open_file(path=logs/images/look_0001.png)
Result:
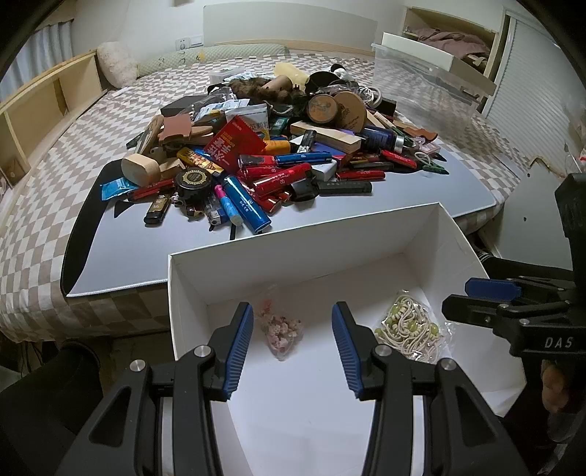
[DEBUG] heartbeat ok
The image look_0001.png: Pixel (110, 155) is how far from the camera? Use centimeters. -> 33 cm
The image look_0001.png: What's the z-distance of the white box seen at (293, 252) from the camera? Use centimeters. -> 22 cm
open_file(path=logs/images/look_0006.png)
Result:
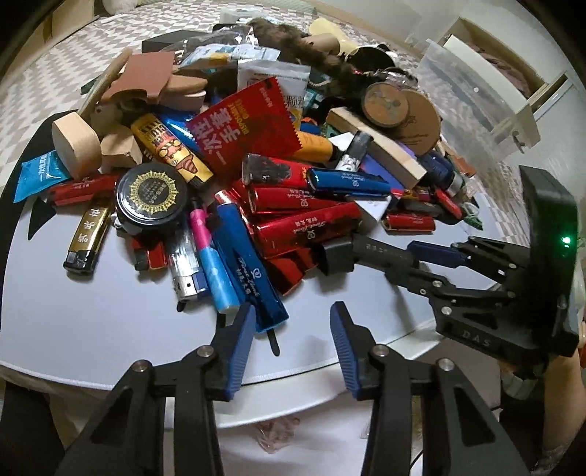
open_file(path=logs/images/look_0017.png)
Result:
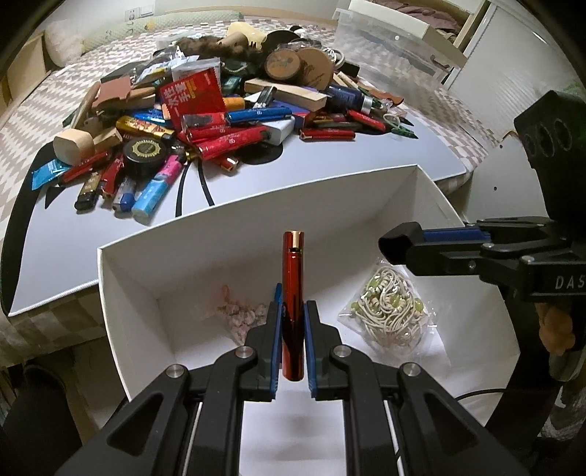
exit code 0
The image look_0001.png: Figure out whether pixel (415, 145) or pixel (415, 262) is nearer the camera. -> pixel (415, 262)
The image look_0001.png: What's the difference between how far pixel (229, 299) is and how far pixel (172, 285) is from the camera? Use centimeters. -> 10 cm
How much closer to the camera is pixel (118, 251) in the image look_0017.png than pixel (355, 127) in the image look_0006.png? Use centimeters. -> 9 cm
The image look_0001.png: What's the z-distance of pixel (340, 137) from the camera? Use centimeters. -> 30 cm
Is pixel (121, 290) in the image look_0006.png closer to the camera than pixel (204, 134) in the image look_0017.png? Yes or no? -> yes
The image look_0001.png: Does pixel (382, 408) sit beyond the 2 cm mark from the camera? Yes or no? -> yes
